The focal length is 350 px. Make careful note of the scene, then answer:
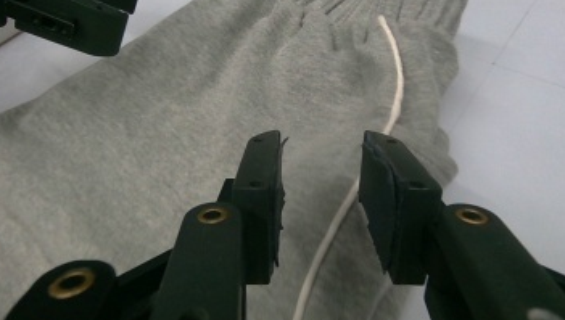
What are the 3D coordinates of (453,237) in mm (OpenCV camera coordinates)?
(32, 14, 65)

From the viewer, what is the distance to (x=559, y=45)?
19.1cm

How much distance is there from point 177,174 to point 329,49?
0.326 feet

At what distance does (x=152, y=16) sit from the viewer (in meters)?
0.274

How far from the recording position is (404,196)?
0.241 ft

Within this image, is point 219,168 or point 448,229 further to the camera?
point 219,168

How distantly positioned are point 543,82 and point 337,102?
0.377 ft

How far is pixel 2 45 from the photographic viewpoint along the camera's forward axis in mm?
287

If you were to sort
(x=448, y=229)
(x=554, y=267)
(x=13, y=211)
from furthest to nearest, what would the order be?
(x=13, y=211), (x=554, y=267), (x=448, y=229)

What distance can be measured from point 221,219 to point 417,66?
121mm

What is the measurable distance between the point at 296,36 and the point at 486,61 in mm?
110

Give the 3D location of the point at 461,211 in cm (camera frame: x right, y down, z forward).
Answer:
(3.7, 1.1, 7.1)

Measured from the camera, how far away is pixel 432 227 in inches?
2.84

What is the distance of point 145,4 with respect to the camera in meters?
0.285

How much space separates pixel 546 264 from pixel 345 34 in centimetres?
13.9

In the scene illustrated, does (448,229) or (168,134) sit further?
(168,134)

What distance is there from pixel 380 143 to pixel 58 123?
0.570ft

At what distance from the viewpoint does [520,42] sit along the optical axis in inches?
7.77

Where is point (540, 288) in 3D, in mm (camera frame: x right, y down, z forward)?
(38, 19, 51)

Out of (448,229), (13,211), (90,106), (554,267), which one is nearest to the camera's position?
(448,229)

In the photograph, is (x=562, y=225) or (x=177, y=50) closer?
(x=562, y=225)

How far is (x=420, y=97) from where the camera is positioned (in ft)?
0.472

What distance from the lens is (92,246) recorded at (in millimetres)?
148
